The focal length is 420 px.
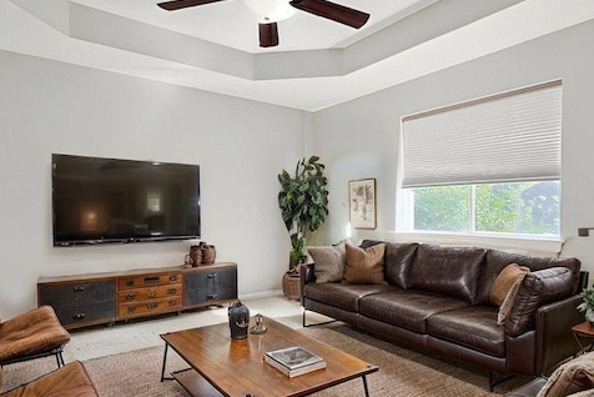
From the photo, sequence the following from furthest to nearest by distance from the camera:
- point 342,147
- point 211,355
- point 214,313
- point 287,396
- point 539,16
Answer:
point 342,147, point 214,313, point 539,16, point 211,355, point 287,396

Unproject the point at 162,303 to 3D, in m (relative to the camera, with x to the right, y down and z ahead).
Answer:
(-1.52, 1.21, 4.83)

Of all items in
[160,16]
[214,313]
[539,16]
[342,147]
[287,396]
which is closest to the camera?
[287,396]

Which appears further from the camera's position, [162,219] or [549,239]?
[162,219]

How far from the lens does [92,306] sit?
441 centimetres

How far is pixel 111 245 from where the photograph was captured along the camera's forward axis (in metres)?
4.89

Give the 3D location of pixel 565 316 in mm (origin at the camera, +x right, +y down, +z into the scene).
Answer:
(1896, 831, 2867)

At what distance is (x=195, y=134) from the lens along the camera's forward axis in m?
5.50

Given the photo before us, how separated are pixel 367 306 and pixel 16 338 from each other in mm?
2674

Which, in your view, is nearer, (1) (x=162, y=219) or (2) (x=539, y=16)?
(2) (x=539, y=16)

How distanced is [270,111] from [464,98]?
9.30ft

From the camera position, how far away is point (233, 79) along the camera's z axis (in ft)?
16.5

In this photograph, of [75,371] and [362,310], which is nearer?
[75,371]

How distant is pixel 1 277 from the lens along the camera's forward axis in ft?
14.0

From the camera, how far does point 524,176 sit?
383 cm

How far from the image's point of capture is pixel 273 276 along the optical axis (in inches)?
244

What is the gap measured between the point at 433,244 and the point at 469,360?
1.65 m

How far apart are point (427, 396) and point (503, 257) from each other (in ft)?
4.81

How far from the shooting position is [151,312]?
4.74 meters

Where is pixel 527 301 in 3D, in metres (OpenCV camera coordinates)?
(1.53, 0.68, 2.72)

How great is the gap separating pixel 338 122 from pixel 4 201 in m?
4.09

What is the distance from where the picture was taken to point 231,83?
17.0 ft

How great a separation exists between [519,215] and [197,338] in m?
3.13
